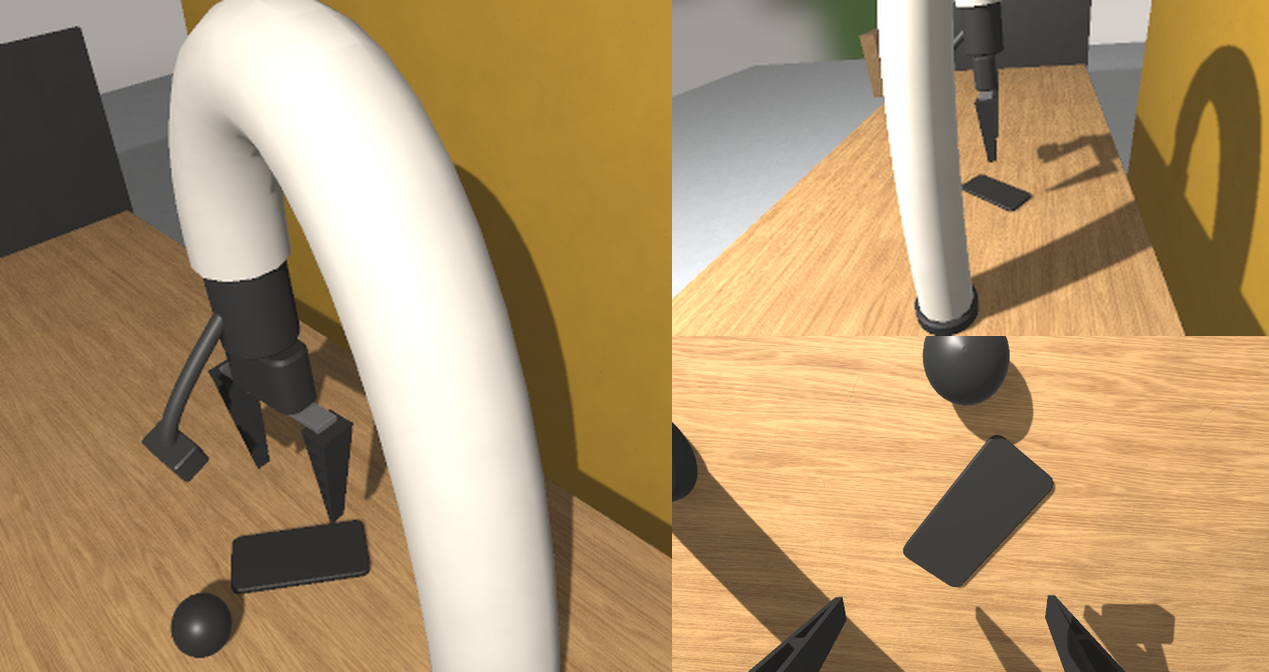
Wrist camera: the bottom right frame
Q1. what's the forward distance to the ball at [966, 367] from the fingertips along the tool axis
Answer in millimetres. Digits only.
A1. 53

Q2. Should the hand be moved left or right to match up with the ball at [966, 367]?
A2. right

